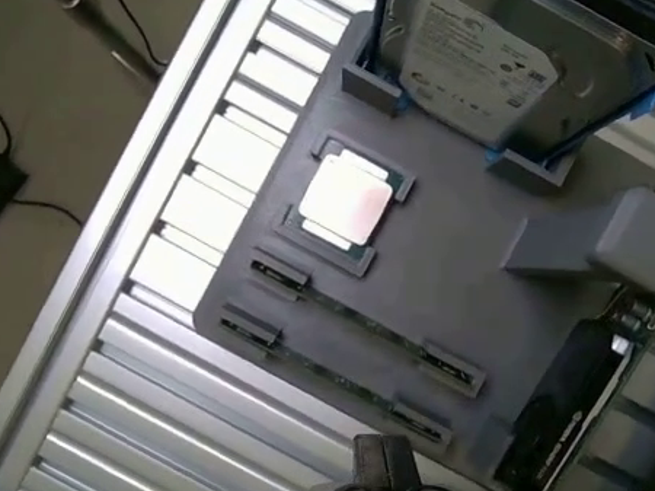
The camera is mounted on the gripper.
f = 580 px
> I want to know how far the point at (192, 115) is from the camera. (Unit: inches) Tell me briefly.
13 in.
> How far away from the viewer does the point at (389, 472) sit? (Unit: inches) Tell me briefly.
Approximately 5 in.
> What distance is the point at (93, 60) from the camera at? (Unit: inches) Tell me briefly.
Estimated at 48 in.
> What depth would a depth sensor at the camera report for the point at (90, 142)? (Unit: inches) Tell me briefly.
About 47 in.
> Kindly provide the distance between the point at (93, 60) and the point at (192, 115). (Unit: inches) Tell me briefly.
~40 in
> depth check: the point at (118, 437) vs the point at (12, 242), which is farther
Tell me briefly.
The point at (12, 242) is further away.
